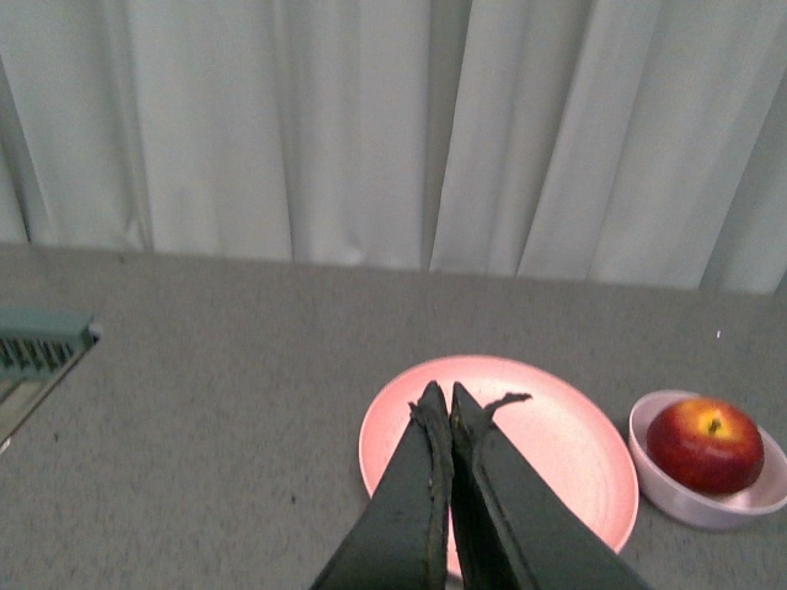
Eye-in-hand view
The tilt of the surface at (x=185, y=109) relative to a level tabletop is 89 deg.
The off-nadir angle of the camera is 57 deg.
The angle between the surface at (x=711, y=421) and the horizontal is 14 deg.
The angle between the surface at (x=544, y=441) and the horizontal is 3 deg.
